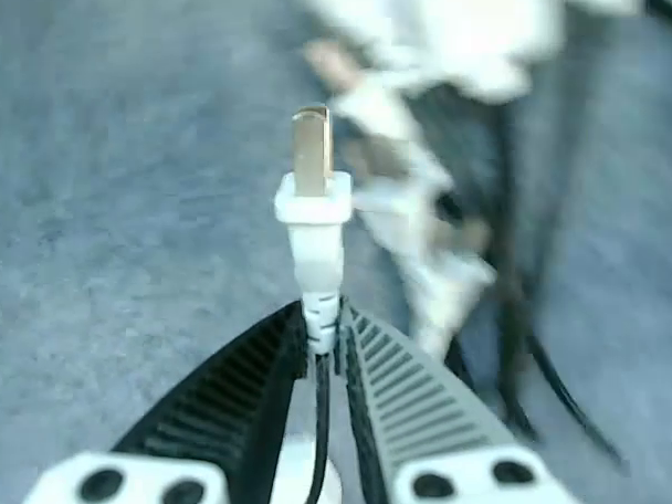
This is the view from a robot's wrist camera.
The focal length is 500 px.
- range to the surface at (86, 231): 0.171 m.
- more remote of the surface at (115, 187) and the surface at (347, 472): The surface at (347, 472).
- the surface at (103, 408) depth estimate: 0.185 m.
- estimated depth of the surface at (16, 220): 0.171 m.
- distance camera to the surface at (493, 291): 0.174 m.
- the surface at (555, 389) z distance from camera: 0.178 m.
